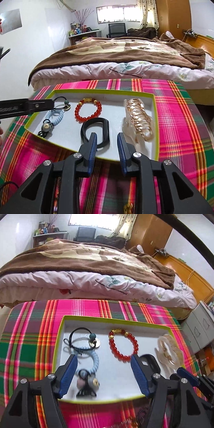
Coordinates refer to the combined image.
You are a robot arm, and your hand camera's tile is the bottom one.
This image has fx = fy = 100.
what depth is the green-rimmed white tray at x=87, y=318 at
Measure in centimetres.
19.8
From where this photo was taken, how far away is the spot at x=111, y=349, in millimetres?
196
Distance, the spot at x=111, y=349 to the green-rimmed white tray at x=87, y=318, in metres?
0.077
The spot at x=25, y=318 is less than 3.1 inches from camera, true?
No.
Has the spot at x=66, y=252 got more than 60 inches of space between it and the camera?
No.
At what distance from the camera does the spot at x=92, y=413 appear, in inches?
4.4
